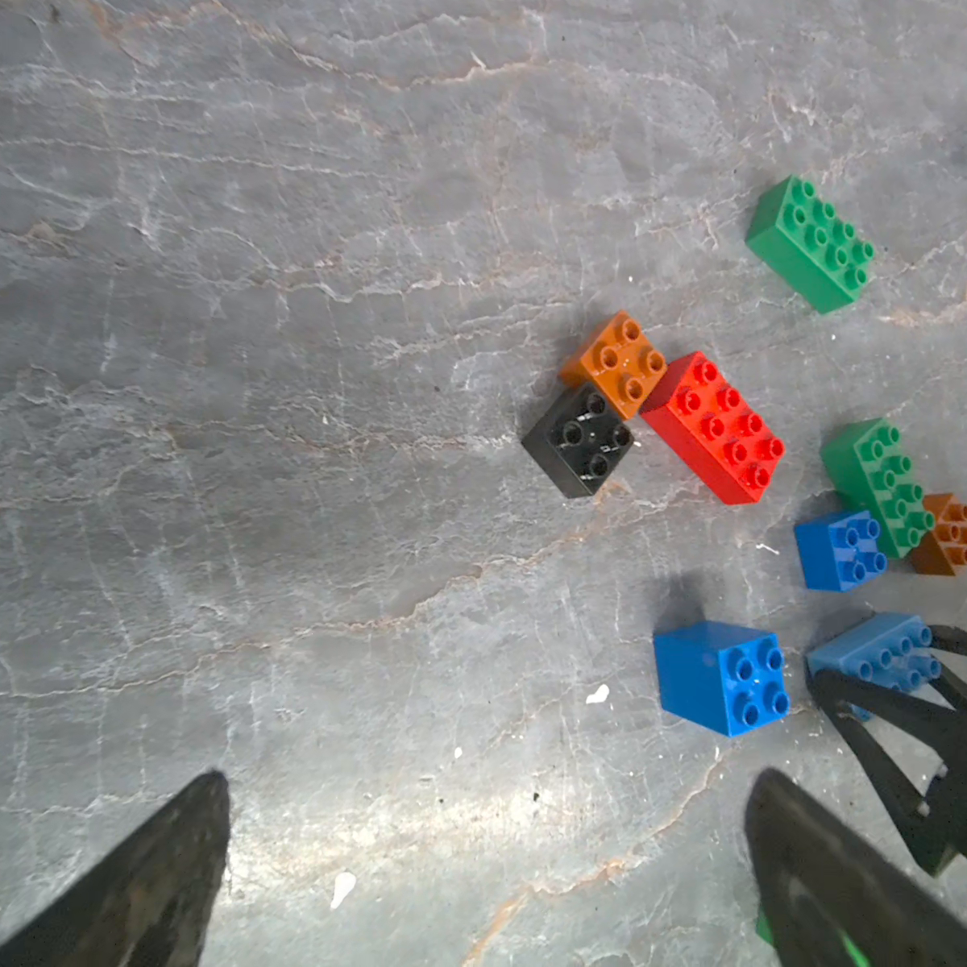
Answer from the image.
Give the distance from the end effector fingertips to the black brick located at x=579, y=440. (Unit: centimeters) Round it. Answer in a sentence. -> The gap from the gripper tips to the black brick located at x=579, y=440 is around 14 cm.
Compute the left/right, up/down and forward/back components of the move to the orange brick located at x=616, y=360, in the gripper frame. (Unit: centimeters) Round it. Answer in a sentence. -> Measured from the fingertips in gripper coordinates, the orange brick located at x=616, y=360 lies 5 cm right, 3 cm up and 15 cm forward.
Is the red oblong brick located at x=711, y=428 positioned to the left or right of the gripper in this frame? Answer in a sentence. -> The red oblong brick located at x=711, y=428 is positioned to the gripper's right.
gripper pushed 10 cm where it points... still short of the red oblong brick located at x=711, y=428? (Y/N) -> Y
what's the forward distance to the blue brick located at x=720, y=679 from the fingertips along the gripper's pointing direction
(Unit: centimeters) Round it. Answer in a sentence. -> The blue brick located at x=720, y=679 lies ahead of the gripper tips, along the gripper axis, by 9 cm.
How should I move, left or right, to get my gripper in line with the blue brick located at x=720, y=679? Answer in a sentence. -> To center on the blue brick located at x=720, y=679, the arm must translate right.
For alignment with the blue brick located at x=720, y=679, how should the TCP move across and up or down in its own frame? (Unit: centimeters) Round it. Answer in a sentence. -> In the gripper's frame, pointing the fingers straight at the blue brick located at x=720, y=679 calls for a shift of 9 cm right and 7 cm down.
